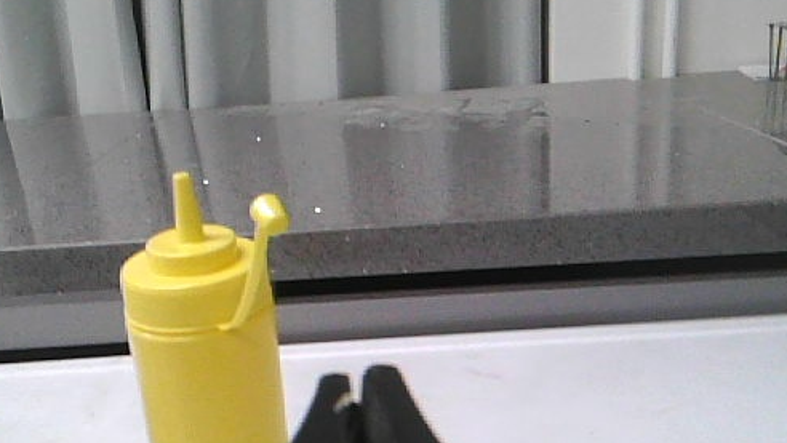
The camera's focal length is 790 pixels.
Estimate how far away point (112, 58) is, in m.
1.151
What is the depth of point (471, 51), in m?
1.198
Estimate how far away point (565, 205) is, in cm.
59.9
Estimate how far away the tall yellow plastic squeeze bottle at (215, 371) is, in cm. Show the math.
True size ≈ 5.8 cm
Opposite edges: (137, 371), (278, 372)
Size in the image = √((278 - 137)² + (372 - 371)²) = 141 px
Depth = focal length × true size / size in the image = 790 × 5.8 / 141 = 32.5 cm
